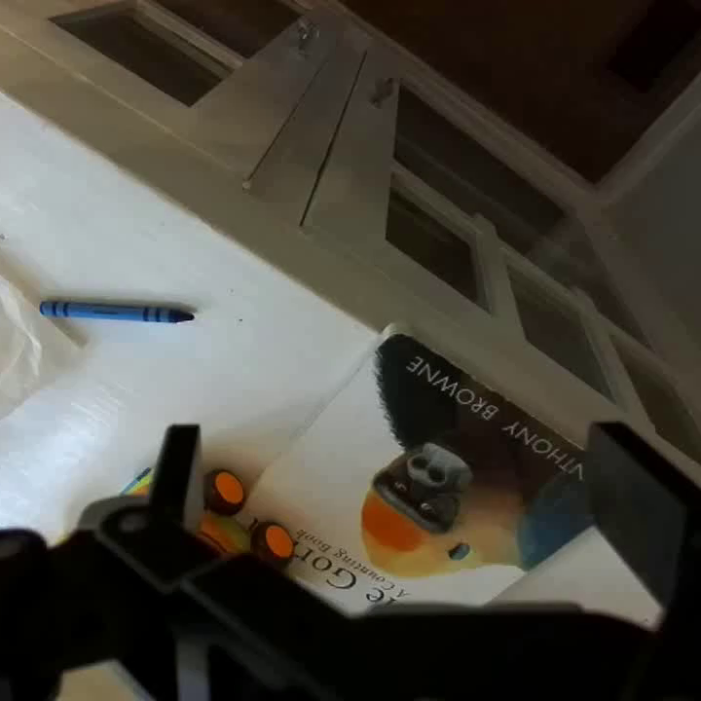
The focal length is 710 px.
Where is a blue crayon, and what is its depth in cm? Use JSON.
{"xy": [60, 310], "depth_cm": 38.9}
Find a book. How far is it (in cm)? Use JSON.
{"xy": [424, 490], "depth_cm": 40.0}
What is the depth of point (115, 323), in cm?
39.3
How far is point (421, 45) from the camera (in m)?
1.376
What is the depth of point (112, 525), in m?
0.113
